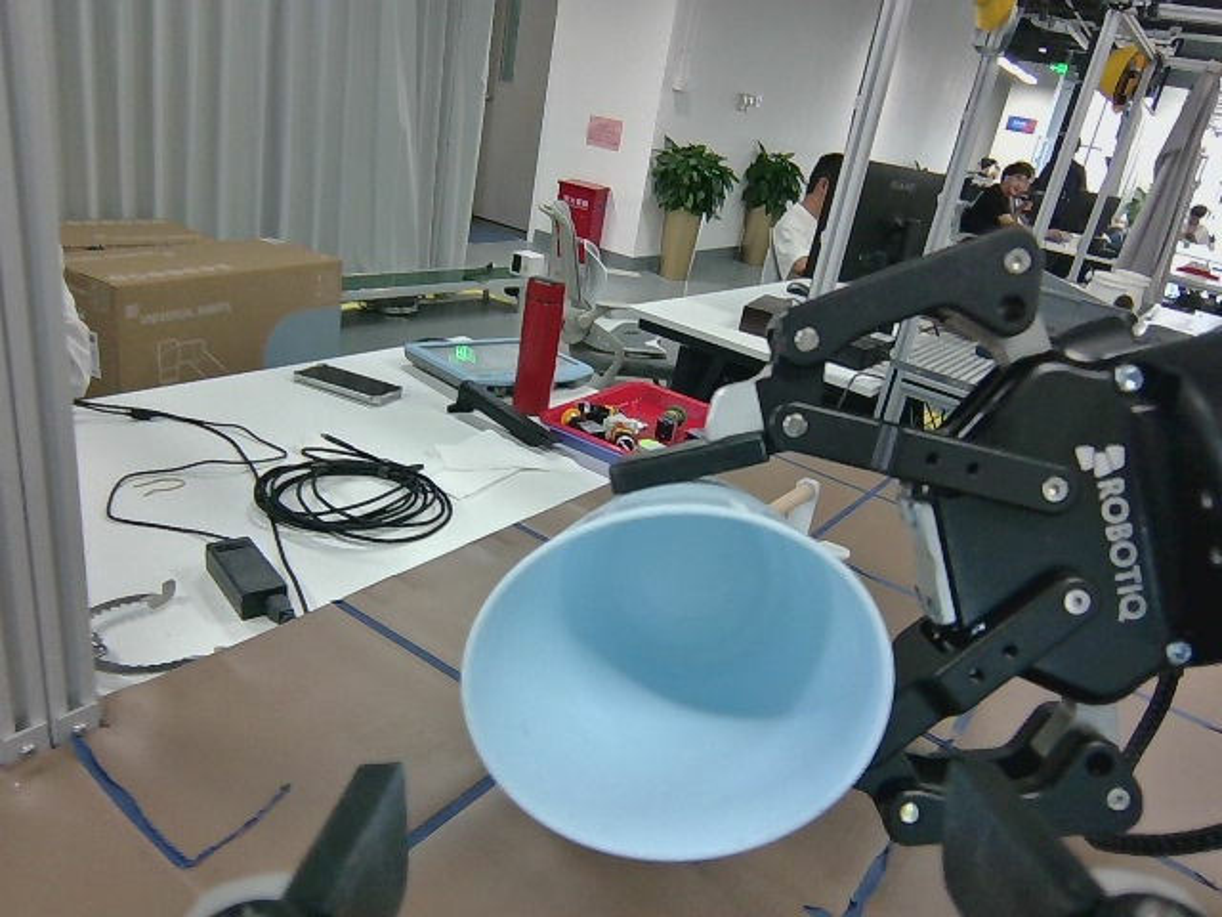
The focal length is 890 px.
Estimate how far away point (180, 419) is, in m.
1.217
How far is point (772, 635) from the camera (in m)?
0.236
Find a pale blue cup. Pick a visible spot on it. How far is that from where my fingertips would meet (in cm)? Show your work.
Where the fingertips would meet: pixel (684, 780), depth ≈ 16.0 cm
Pale blue cup: pixel (680, 669), depth ≈ 24.8 cm
Ahead = object depth - fingertip depth = 24.8 - 16.0 = 8.8 cm
Right of the fingertips ≈ 0.6 cm
Down from the fingertips ≈ 0.1 cm
Straight-line distance = √(ahead² + right² + down²) = √(8.8² + 0.6² + 0.1²) = 8.8 cm
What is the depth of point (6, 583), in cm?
49.7
